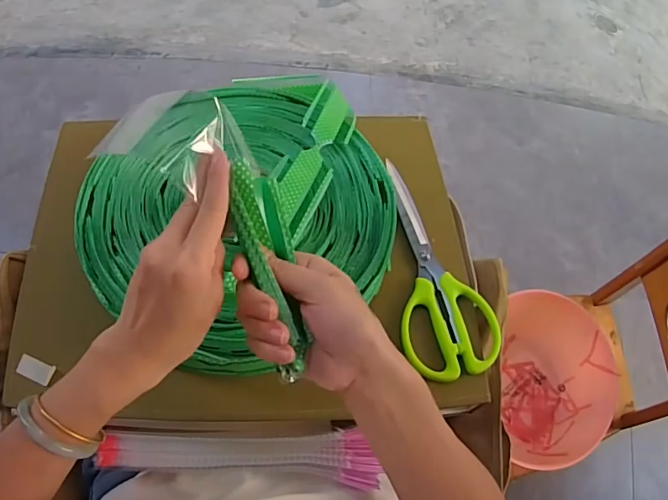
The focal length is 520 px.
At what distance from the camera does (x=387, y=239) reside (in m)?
0.47

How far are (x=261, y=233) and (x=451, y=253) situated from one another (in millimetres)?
255

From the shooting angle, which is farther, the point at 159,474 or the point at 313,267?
the point at 159,474

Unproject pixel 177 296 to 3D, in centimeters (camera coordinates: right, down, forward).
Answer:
(-8.8, 2.7, 28.3)

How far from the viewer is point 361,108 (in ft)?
4.06

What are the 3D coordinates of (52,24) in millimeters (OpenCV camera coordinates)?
(-823, -669, 1259)

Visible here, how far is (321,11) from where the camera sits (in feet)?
4.66

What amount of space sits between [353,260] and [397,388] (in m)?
0.15

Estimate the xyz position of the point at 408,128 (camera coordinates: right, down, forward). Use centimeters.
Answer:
(9.1, -14.4, 60.0)

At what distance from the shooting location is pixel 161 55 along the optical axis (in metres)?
1.23

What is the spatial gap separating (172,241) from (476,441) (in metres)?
0.38

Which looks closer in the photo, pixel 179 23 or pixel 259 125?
pixel 259 125

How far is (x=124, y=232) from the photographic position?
17.13 inches

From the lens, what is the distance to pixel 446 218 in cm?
54.4

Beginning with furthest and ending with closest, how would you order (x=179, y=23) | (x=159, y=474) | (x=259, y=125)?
(x=179, y=23) > (x=259, y=125) > (x=159, y=474)

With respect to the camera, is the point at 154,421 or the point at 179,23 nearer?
the point at 154,421

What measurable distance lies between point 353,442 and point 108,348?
0.735 ft

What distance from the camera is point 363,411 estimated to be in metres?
0.33

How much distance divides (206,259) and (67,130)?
0.38 m

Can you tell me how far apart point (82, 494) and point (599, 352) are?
0.68 m

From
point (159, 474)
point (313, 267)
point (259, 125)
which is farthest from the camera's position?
point (259, 125)

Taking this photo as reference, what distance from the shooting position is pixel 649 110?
1441mm

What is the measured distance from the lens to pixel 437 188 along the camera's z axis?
565mm
